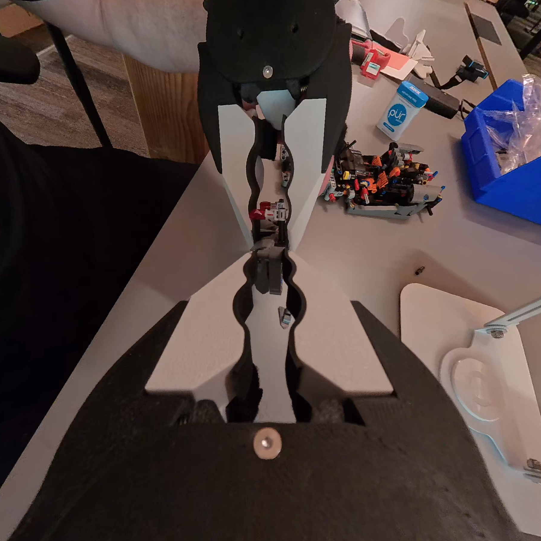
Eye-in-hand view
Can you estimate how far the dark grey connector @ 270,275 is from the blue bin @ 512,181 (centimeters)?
Looks like 44.8cm.
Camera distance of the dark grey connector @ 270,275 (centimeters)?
I'd estimate 15.5cm.
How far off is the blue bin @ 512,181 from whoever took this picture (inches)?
14.6in.
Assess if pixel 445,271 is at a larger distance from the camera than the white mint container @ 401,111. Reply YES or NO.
NO
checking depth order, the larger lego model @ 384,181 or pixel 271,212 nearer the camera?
Pixel 271,212, I think.
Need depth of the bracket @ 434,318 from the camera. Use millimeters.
Around 295mm.
